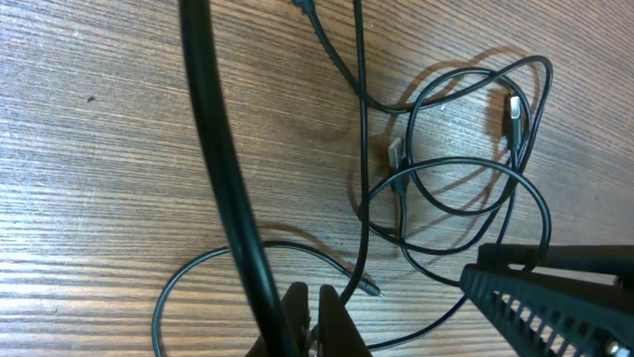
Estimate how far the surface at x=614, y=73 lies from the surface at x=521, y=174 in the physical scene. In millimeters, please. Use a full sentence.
The surface at x=521, y=174 and the surface at x=614, y=73 are 97 mm apart.
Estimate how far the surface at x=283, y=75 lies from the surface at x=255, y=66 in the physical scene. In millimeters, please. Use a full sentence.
The surface at x=255, y=66 and the surface at x=283, y=75 are 13 mm apart.
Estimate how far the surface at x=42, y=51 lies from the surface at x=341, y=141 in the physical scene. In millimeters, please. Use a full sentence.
The surface at x=341, y=141 and the surface at x=42, y=51 are 130 mm apart.
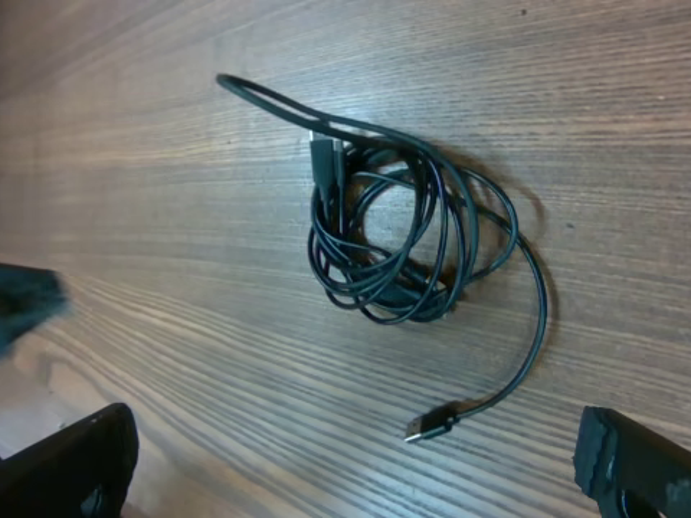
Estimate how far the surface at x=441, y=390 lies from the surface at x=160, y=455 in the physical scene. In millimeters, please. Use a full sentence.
The surface at x=160, y=455 and the surface at x=441, y=390 are 301 mm apart.
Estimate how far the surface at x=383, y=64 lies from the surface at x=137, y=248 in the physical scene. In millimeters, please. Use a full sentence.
The surface at x=137, y=248 and the surface at x=383, y=64 are 303 mm apart.
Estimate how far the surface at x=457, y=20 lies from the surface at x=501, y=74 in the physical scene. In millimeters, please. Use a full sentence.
The surface at x=501, y=74 and the surface at x=457, y=20 are 43 mm apart.
